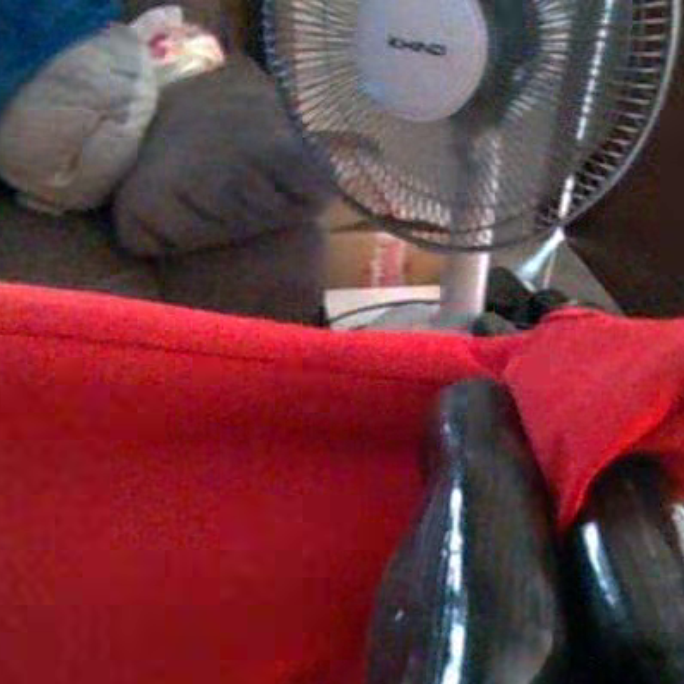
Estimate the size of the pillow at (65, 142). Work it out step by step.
True size ≈ 22.3 cm
Edges: (18, 190), (150, 58)
Size in pixels = √((150 - 18)² + (190 - 58)²) = 187 px
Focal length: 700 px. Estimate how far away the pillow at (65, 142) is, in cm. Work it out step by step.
Depth = focal length · true size / size in pixels = 700 · 22.3 / 187 = 83.5 cm
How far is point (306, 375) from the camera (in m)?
0.098
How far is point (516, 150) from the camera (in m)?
0.557
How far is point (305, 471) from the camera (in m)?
0.101
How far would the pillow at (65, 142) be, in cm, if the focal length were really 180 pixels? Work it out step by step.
Depth = focal length · true size / size in pixels = 180 · 22.3 / 187 = 21.5 cm
